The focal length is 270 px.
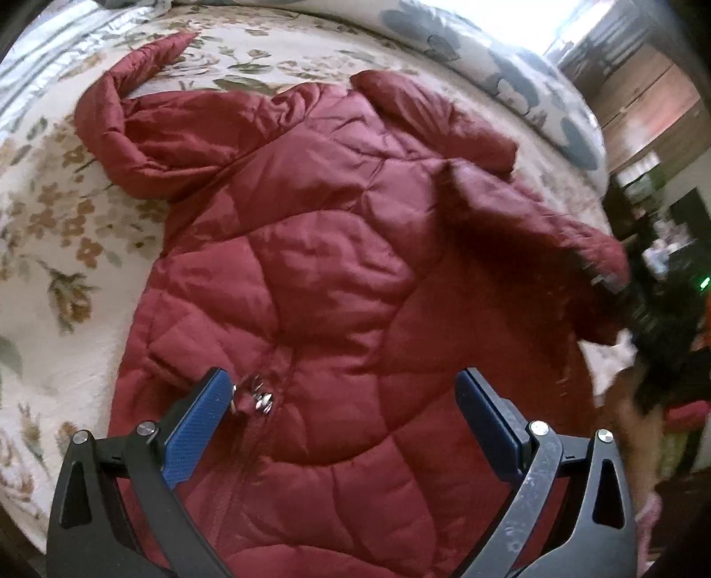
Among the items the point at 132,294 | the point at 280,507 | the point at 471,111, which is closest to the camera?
the point at 280,507

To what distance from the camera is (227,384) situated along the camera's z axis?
0.104 meters

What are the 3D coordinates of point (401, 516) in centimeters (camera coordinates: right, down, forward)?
(3.6, 13.6, 12.2)

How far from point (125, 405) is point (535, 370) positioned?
0.314 m

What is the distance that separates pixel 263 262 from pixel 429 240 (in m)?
0.126

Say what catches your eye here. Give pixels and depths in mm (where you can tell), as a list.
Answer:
- dark red quilted jacket (320, 275): 160 mm
- floral bedspread (49, 231)

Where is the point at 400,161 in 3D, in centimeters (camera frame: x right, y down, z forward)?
(5.3, -12.0, 22.9)

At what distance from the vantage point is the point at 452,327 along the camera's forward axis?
0.184m

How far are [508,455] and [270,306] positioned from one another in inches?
5.30

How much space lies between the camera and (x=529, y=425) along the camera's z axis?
64 mm

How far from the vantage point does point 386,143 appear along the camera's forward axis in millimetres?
233

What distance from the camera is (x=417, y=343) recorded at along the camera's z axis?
0.169 m

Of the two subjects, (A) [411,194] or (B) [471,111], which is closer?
(A) [411,194]

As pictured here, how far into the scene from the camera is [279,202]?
0.167 meters

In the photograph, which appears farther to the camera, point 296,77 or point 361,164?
point 296,77

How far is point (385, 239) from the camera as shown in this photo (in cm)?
18.7

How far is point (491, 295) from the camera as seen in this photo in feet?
0.670

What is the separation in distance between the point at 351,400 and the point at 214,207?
0.143 m
